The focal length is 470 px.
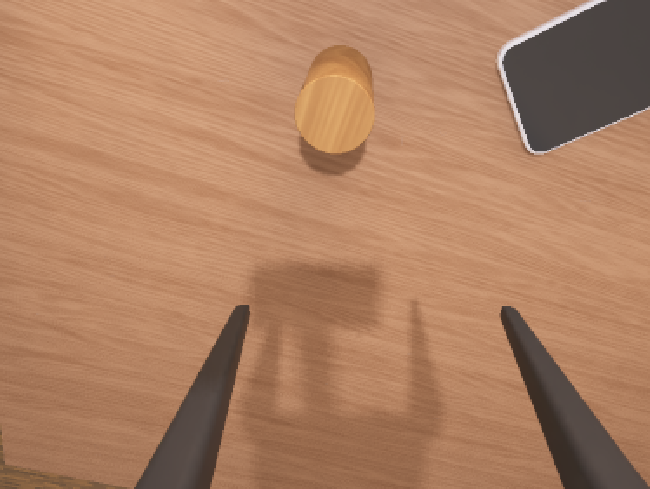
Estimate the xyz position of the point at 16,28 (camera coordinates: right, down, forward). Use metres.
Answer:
(-0.186, -0.131, 0.294)

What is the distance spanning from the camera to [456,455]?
50.6 cm

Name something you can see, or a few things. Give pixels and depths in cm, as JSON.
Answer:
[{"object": "cylinder", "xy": [336, 101], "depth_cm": 23.0}]

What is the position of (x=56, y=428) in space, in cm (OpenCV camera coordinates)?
(-28.4, 19.5, 52.0)

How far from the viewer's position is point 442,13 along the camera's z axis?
27.0 centimetres

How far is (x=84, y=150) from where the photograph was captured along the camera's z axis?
336 mm

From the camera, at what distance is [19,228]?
1.239ft

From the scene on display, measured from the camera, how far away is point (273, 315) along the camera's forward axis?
1.347ft

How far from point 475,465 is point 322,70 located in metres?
0.464

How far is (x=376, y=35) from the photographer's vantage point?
279 millimetres

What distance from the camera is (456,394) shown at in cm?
45.2

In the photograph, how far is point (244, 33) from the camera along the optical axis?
11.22 inches

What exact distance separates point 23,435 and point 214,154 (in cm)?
41.6

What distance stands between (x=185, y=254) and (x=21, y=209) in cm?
12.3

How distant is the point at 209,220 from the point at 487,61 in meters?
0.224
